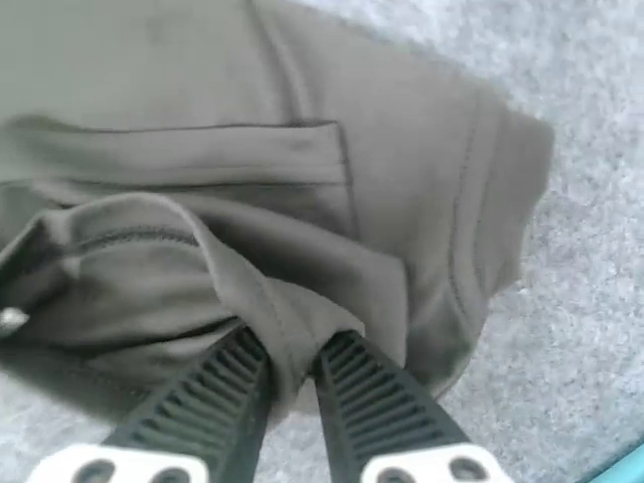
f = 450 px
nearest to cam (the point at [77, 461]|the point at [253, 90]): the point at [77, 461]
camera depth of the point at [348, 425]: 3.5 in
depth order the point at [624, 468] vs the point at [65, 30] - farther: the point at [624, 468]
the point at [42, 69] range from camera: 5.3 in
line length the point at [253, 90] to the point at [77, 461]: 4.2 in
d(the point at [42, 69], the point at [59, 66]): 0.2 in
